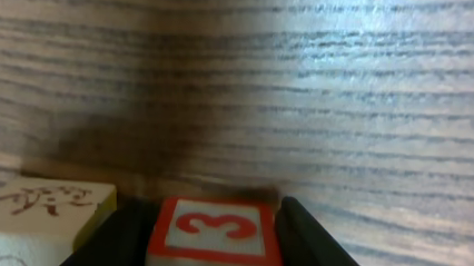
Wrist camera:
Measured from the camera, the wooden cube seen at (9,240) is 8 cm away.
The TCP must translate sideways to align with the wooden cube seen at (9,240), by 4 cm left.
